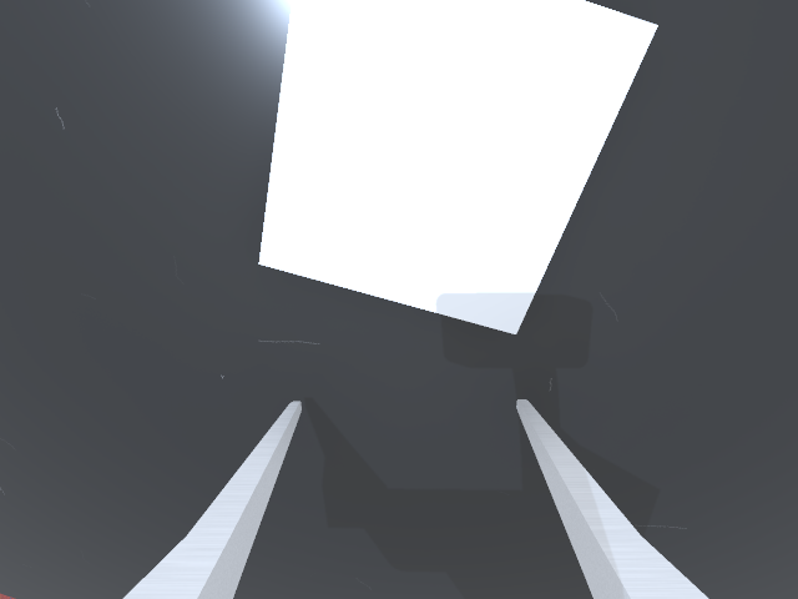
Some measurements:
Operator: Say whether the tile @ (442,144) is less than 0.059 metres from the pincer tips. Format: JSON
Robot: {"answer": false}
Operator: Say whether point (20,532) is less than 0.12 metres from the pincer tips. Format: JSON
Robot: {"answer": false}
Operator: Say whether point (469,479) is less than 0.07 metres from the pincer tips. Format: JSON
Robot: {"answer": true}
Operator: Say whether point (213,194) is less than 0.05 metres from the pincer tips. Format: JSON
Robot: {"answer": false}
